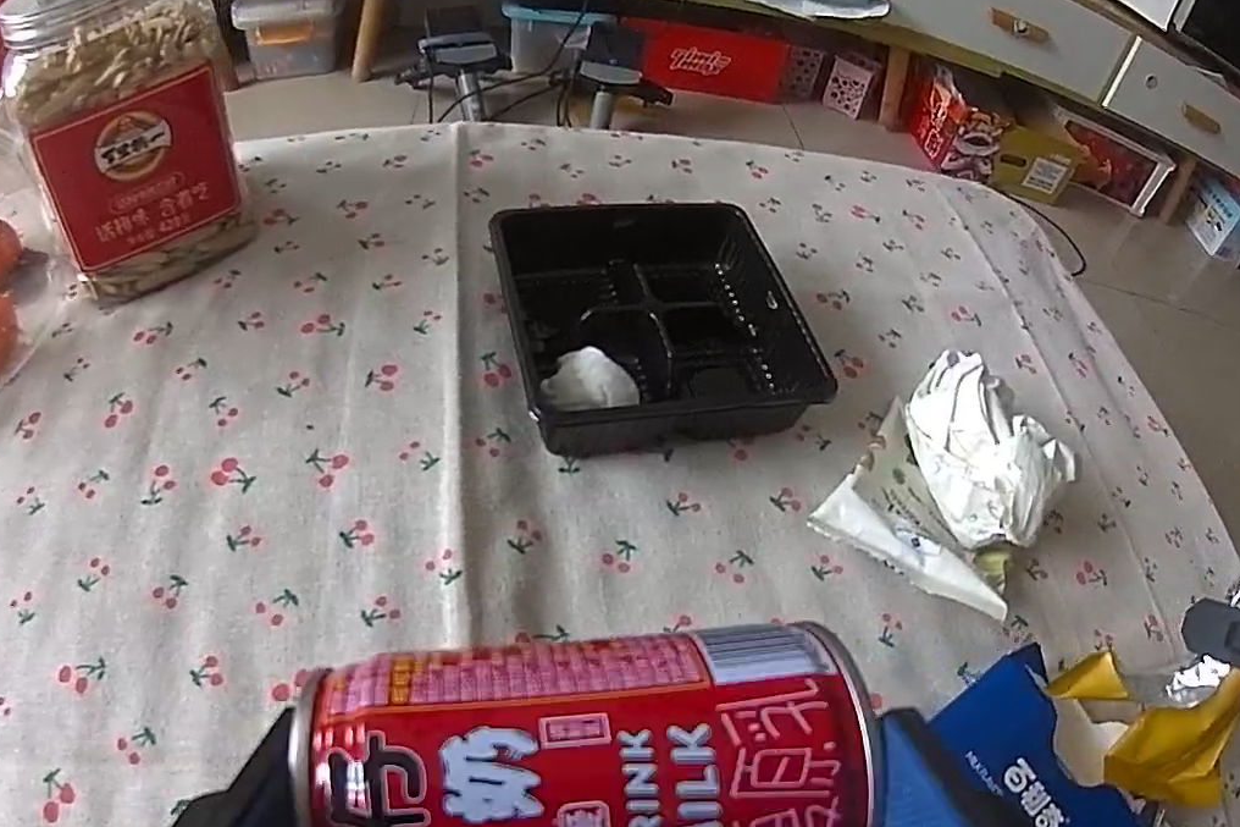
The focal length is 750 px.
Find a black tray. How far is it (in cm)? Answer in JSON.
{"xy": [734, 351], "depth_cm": 30.9}
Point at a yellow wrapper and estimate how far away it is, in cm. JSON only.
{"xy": [1167, 754], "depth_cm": 18.7}
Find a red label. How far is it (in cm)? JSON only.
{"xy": [137, 175], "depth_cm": 24.1}
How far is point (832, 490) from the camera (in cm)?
28.0
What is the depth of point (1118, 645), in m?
0.26
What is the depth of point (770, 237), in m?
0.36
